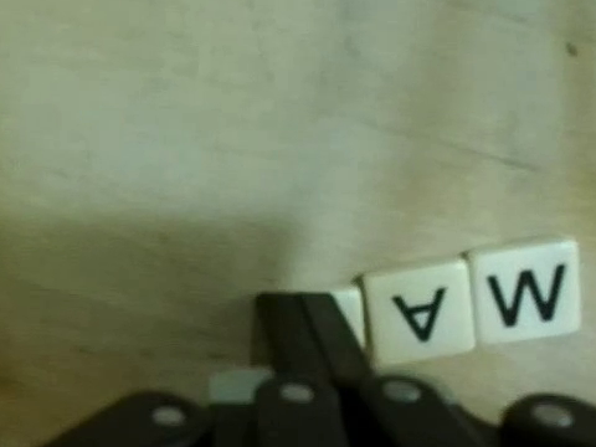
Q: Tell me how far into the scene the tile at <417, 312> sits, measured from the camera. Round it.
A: Approx. 18 centimeters.
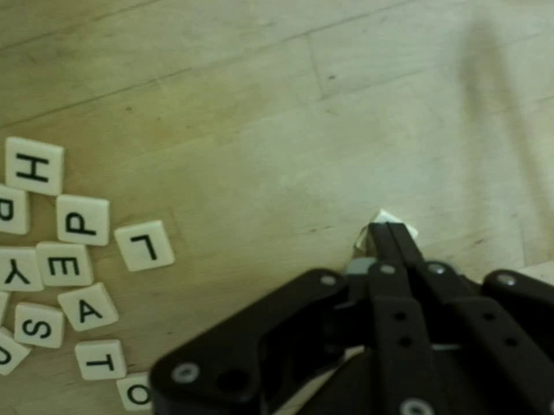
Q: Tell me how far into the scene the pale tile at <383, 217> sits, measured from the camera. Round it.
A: Approx. 17 centimeters.
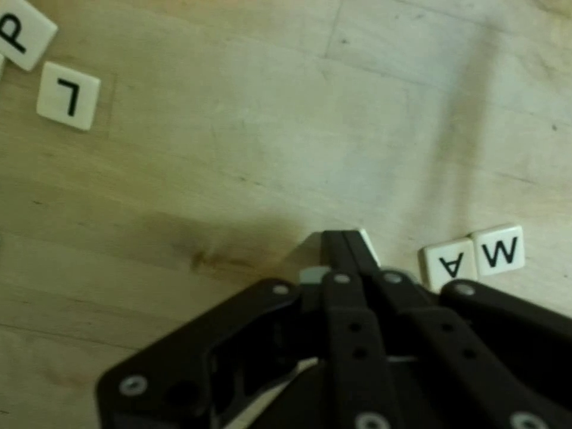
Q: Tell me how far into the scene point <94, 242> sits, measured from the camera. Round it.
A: Approx. 17 centimeters.
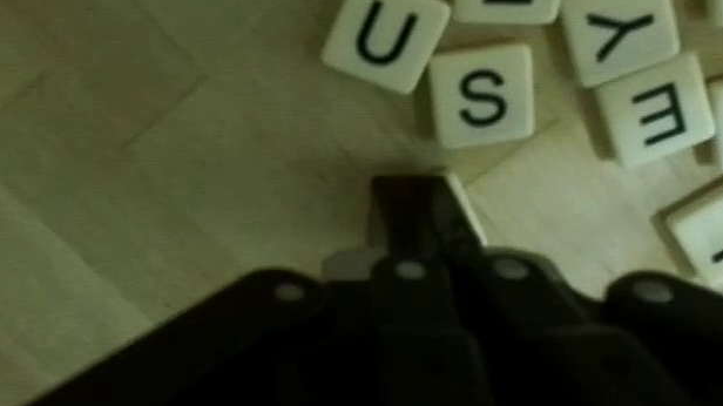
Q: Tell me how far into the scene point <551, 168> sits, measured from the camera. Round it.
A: Approx. 18 centimeters.
